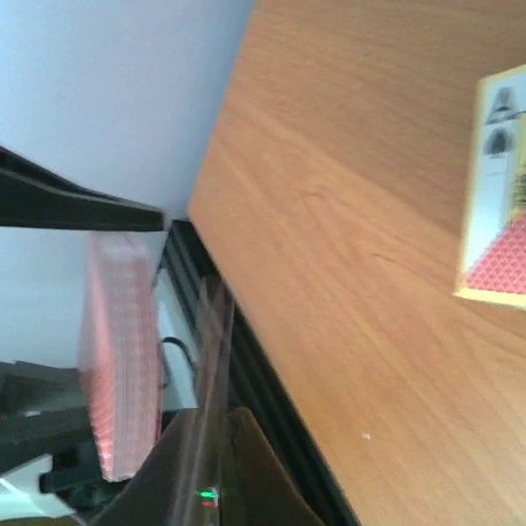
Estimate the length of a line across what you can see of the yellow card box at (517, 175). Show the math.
Real size ≈ 9.1 cm
Opposite edges: (517, 69), (517, 306)
Size in the image = 306 - 69 = 237 px
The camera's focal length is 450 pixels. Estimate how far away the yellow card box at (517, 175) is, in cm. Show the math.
Depth = focal length * real size / size in the image = 450 * 9.1 / 237 = 17.3 cm
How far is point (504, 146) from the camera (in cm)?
17.3
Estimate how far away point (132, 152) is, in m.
0.519
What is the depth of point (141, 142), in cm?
51.5
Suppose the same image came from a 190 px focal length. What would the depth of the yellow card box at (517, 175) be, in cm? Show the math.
Depth = focal length * real size / size in the image = 190 * 9.1 / 237 = 7.3 cm
